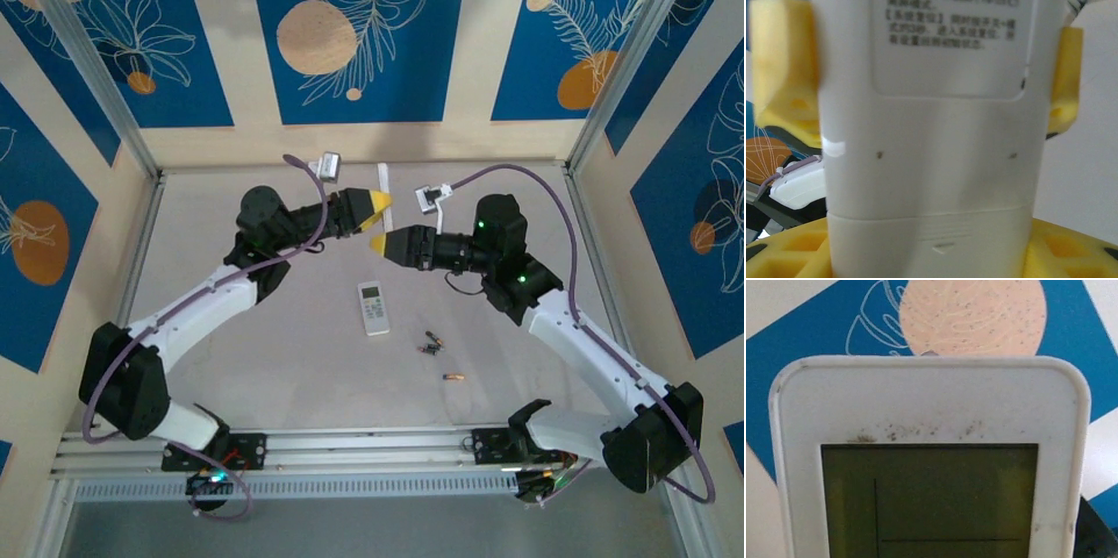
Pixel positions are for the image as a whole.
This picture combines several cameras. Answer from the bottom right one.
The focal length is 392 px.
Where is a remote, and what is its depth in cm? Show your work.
Location: (928, 523)
Opposite edges: (786, 528), (1073, 528)
Size in the image = 1073 - 786 = 287 px
True size ≈ 4.9 cm
Depth = focal length · true size / size in the image = 392 · 4.9 / 287 = 6.7 cm
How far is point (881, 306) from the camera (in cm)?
62.7
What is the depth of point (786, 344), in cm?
63.1
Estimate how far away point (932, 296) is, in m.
0.627
